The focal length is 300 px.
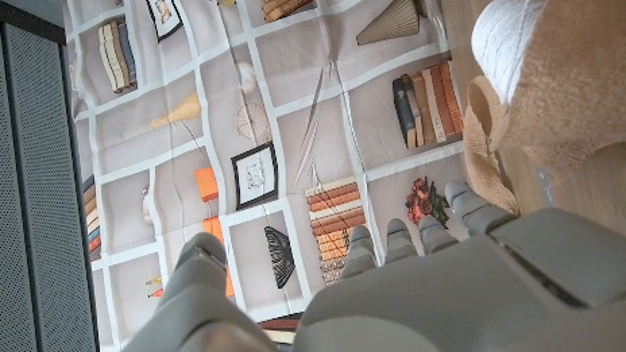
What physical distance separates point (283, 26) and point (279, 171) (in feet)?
0.870

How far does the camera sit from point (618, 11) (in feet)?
0.357

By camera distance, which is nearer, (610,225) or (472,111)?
(610,225)

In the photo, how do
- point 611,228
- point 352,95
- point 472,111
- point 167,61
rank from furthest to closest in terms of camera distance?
point 167,61
point 352,95
point 472,111
point 611,228

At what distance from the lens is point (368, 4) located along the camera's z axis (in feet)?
1.880

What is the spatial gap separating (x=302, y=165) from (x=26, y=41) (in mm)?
1442

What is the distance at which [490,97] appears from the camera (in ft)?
1.101

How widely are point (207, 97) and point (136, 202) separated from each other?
0.883 ft

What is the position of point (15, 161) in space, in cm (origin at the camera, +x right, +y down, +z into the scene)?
(-109.5, -4.8, 127.2)

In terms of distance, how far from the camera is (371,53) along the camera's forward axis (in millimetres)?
563

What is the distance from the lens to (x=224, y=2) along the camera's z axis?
0.644 meters

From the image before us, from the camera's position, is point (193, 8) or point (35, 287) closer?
point (193, 8)

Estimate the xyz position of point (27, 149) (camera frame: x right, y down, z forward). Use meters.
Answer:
(-1.085, -0.093, 1.309)

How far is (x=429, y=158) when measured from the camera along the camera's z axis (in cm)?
52.0

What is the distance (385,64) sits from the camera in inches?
21.52

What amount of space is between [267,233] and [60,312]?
1.181 meters

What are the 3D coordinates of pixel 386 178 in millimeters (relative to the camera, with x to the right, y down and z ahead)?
(138, 5, 541)

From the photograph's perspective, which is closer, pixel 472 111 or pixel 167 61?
pixel 472 111

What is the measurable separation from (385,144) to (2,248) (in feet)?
4.632

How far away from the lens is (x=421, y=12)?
0.525 metres

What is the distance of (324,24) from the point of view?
23.57 inches

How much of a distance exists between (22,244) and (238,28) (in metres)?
1.203

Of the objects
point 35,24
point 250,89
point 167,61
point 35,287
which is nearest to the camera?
point 250,89
